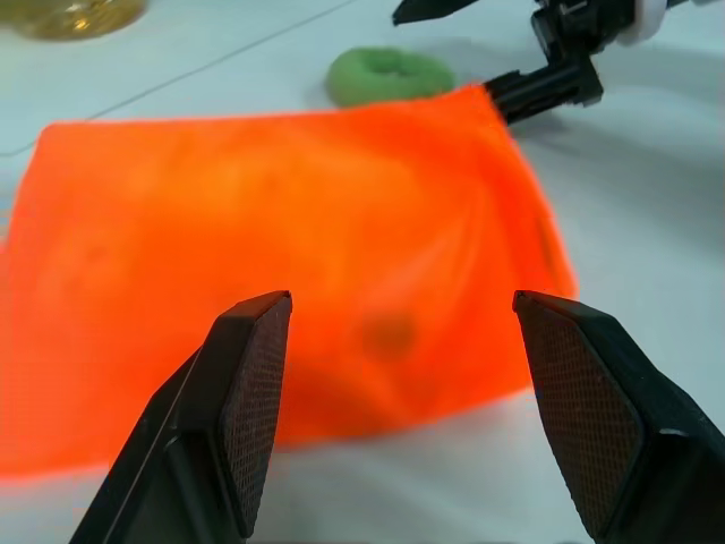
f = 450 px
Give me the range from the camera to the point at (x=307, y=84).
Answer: 26.9 cm or so.
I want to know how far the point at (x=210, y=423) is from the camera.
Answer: Maybe 5.9 cm.
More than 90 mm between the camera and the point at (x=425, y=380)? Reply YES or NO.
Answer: YES
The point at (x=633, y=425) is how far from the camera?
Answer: Somewhere near 6.1 cm.
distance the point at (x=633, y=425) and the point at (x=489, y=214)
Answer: Around 12.1 cm, point to point.
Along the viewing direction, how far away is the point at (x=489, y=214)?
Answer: I'd estimate 17.3 cm.
